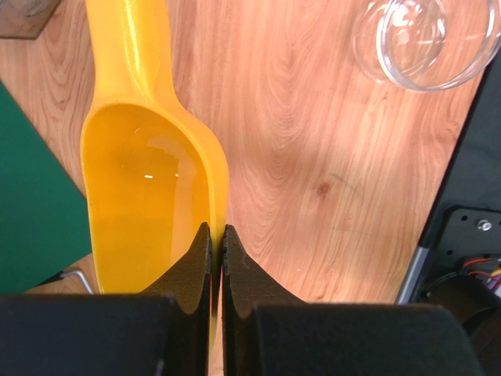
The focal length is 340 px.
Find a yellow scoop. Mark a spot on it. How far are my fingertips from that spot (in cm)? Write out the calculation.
Where the fingertips would meet: at (218, 234), depth ≈ 14.9 cm
Yellow scoop: at (154, 163), depth ≈ 15.6 cm
Forward = object depth − fingertip depth = 15.6 − 14.9 = 0.7 cm
Right of the fingertips ≈ -3.0 cm
Down from the fingertips ≈ -3.2 cm
Distance = √(forward² + right² + down²) = √(0.7² + (-3.0)² + (-3.2)²) = 4.4 cm
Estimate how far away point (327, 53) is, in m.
0.293
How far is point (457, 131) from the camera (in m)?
0.318
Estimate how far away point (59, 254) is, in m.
0.343
